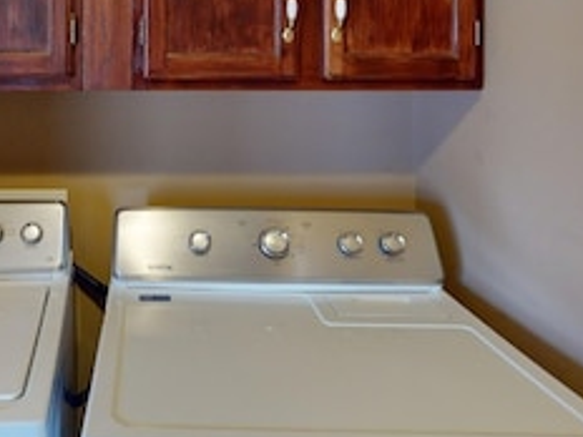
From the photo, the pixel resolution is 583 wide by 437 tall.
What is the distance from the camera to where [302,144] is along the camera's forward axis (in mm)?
1847

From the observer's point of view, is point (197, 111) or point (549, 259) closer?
point (549, 259)

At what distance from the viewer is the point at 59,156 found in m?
1.69

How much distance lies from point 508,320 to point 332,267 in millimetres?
360

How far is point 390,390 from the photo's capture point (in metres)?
1.09

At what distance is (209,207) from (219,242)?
9.5 inches

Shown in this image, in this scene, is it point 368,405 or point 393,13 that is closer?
point 368,405

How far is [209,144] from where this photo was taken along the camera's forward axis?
1788 mm

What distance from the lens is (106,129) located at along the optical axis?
1714 mm

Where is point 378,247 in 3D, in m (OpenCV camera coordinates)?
(0.18, 0.06, 1.63)

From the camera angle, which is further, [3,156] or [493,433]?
[3,156]

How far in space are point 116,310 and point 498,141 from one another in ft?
2.85

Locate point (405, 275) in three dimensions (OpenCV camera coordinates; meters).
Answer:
(0.23, 0.12, 1.62)

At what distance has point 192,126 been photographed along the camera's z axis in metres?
1.77

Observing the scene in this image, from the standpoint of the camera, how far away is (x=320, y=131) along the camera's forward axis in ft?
6.08

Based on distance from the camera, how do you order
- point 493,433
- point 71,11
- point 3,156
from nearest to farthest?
point 493,433
point 71,11
point 3,156

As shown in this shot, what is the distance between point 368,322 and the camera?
4.61 ft

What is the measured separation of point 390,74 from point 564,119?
1.12 feet

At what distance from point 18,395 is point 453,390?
2.15ft

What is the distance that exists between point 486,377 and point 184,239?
67 cm

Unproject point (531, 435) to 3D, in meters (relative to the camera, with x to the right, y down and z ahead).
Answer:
(0.29, 0.28, 0.99)

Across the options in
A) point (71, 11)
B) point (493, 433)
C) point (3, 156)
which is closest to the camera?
point (493, 433)

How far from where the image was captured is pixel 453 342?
1337 mm
